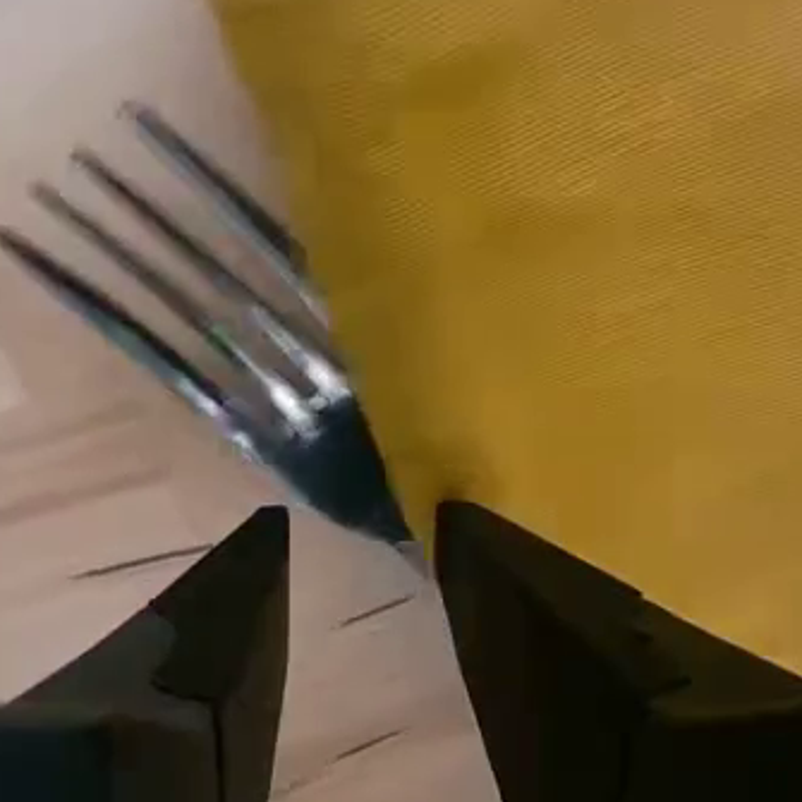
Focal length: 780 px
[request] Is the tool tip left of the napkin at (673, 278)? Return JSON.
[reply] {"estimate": true}
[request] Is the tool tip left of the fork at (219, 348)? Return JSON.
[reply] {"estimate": false}
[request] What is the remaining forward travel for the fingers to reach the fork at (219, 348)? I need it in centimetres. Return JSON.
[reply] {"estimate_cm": 1.2}
